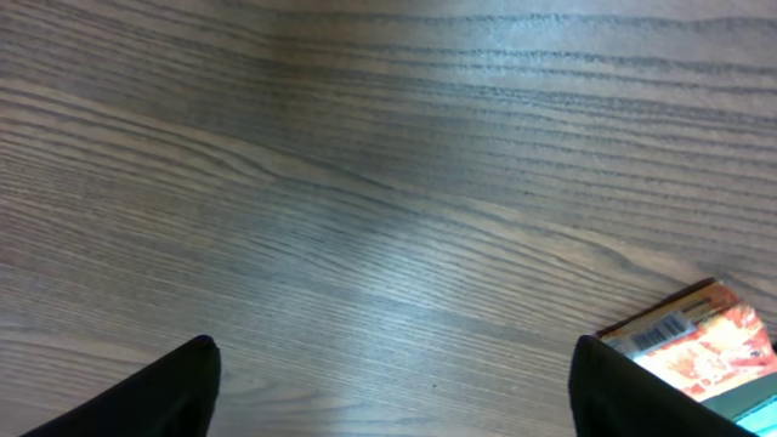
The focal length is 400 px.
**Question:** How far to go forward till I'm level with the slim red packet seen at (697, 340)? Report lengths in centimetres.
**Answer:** 8.3 cm.

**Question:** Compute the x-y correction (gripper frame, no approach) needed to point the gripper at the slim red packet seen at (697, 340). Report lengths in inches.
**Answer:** Right: 6.3 in and down: 2.9 in.

